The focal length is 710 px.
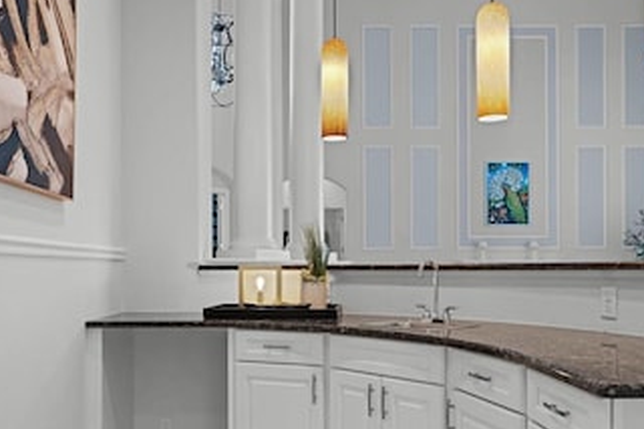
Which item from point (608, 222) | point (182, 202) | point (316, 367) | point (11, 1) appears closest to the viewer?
point (11, 1)

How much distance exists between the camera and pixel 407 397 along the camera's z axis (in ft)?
8.87

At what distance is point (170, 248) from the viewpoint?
12.8 feet

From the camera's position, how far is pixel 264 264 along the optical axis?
12.1 ft

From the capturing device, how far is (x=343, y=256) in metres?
8.19

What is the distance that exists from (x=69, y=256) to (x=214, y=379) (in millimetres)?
1261

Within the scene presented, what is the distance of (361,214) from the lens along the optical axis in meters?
8.22

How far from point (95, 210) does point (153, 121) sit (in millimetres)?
754

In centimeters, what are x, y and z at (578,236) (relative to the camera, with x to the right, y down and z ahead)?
(295, 27, 830)

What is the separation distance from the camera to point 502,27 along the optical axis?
3378mm

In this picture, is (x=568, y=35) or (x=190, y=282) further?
(x=568, y=35)

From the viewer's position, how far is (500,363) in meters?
2.24

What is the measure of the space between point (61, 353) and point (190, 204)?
50.4 inches

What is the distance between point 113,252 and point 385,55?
18.2ft

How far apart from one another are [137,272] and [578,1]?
6.78 m

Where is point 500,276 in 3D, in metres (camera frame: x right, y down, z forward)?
(0.77, 0.28, 3.11)

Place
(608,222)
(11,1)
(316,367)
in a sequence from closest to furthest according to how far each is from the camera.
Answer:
(11,1) → (316,367) → (608,222)

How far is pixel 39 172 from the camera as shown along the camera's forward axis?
2566 mm

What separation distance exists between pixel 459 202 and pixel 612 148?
6.17ft

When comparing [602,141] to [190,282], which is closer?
[190,282]

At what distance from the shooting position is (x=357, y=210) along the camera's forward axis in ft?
27.0

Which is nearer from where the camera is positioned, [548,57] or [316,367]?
[316,367]

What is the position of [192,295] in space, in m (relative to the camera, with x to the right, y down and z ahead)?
(-0.73, 0.45, 3.91)
